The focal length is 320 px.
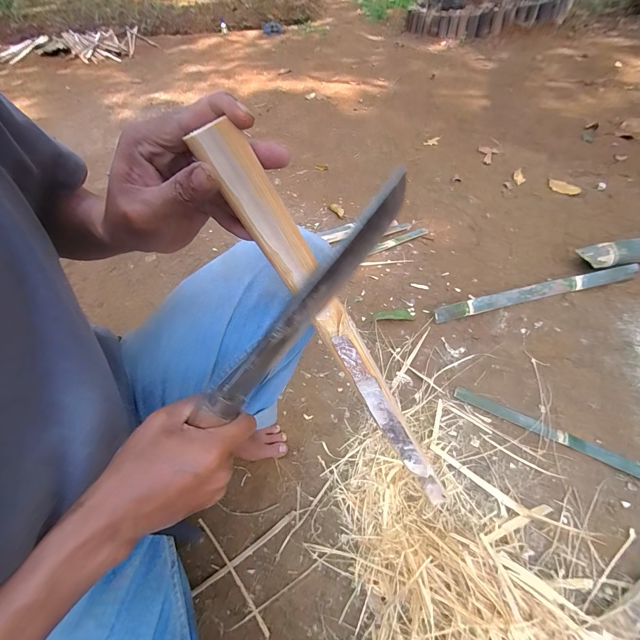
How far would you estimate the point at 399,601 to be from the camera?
47.4 centimetres

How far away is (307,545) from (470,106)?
2.47m

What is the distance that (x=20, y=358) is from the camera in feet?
0.76

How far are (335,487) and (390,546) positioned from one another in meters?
0.13

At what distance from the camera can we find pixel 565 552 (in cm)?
55.0

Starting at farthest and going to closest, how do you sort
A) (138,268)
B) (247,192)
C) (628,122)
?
(628,122) → (138,268) → (247,192)

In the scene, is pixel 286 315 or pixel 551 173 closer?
pixel 286 315

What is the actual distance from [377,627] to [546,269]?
1.04 meters

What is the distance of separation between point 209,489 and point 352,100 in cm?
248.9

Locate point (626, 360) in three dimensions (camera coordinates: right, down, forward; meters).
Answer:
(0.770, 0.103, 0.792)

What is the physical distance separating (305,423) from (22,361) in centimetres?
54.3

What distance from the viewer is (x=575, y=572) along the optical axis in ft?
1.75

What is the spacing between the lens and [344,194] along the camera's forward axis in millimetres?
1367

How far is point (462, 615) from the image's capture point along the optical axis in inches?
18.23

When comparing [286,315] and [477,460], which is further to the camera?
[477,460]

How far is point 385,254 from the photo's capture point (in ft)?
3.53

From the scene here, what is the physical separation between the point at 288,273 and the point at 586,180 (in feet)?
5.52

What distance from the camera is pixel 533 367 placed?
0.78 metres

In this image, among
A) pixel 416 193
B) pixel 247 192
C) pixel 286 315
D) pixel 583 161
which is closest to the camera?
pixel 247 192

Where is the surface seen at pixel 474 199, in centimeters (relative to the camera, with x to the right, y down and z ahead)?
(63.0, -49.2, 128.9)

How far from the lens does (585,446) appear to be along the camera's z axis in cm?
65.7

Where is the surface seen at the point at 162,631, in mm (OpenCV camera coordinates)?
(-172, 339, 343)

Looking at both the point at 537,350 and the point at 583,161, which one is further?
the point at 583,161
